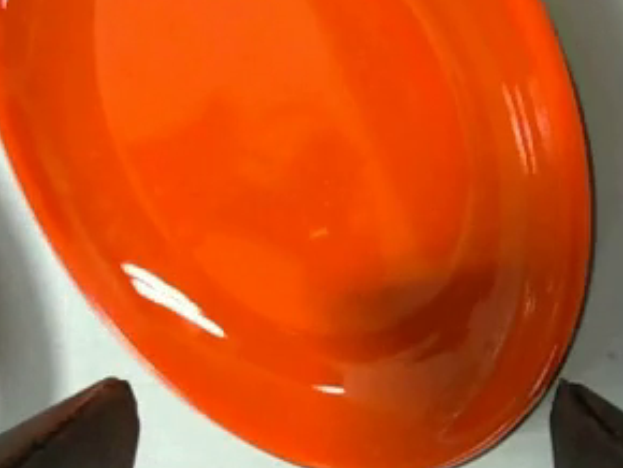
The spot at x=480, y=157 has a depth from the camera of 155 mm.
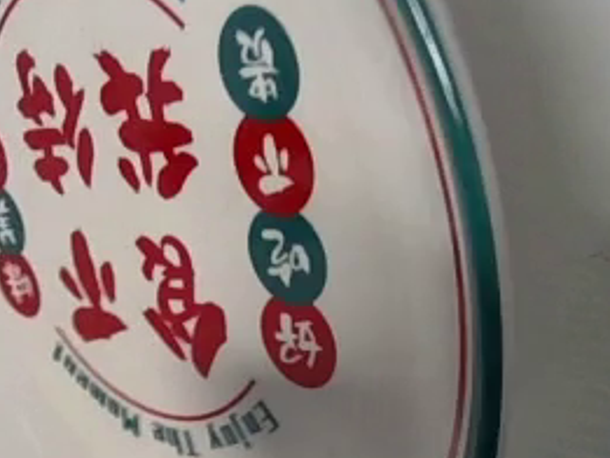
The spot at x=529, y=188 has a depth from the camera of 161 mm.
